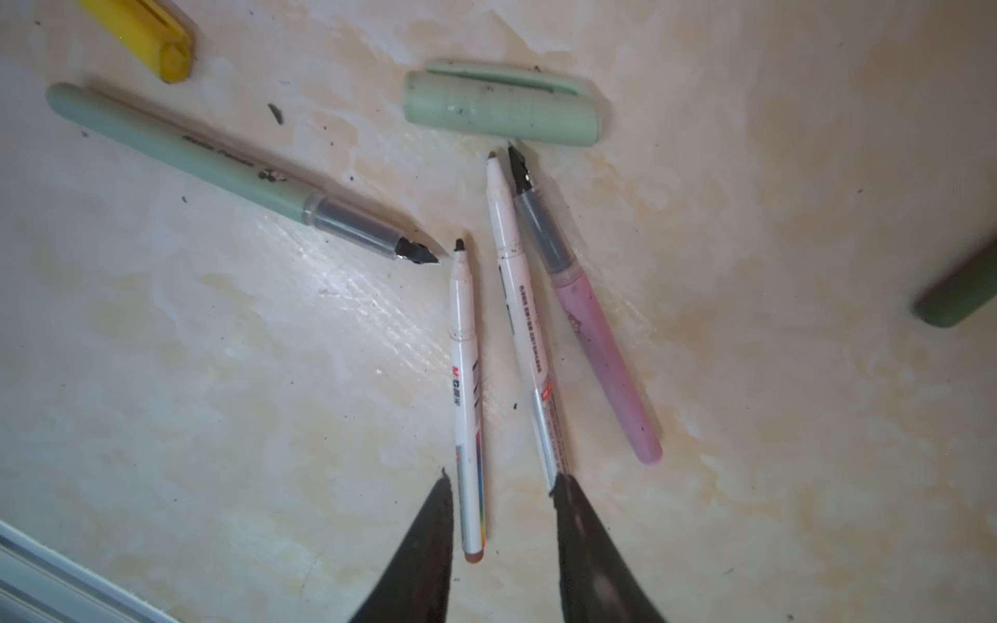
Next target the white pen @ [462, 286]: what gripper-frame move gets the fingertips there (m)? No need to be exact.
0.01 m to the left, 0.04 m up and 0.05 m forward to reach the white pen @ [462, 286].

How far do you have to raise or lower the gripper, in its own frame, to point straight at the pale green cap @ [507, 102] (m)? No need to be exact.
For the arm to point straight at the pale green cap @ [507, 102], its up/down shift in the tool frame is 0.09 m up.

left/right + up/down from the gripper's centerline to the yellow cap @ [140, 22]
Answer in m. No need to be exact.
Slide 0.10 m to the left and 0.11 m up.

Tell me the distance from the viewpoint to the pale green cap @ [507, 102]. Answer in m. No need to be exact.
About 0.10 m.

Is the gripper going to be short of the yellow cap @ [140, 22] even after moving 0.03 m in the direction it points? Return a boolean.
true

